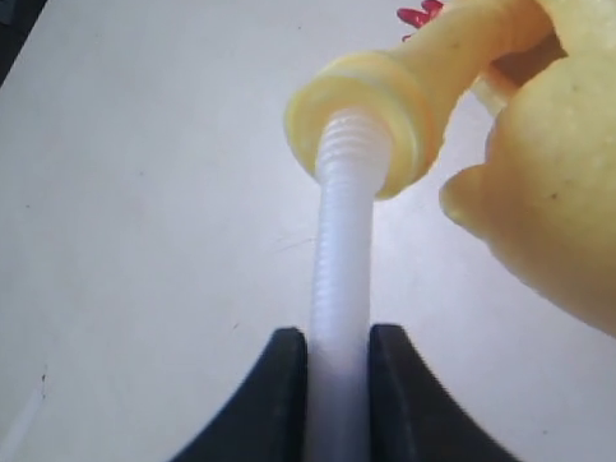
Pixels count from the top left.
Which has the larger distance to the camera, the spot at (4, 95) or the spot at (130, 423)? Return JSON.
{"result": "spot at (4, 95)"}

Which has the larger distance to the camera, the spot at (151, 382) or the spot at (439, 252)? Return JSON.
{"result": "spot at (151, 382)"}

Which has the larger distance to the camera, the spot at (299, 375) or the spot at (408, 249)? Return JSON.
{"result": "spot at (408, 249)"}

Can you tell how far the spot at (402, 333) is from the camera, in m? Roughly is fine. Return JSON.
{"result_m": 0.11}

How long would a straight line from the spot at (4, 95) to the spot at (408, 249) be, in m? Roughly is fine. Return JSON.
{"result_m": 0.58}

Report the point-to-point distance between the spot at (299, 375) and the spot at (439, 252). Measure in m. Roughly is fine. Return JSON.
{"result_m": 0.18}

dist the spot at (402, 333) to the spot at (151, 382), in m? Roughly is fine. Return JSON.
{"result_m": 0.31}

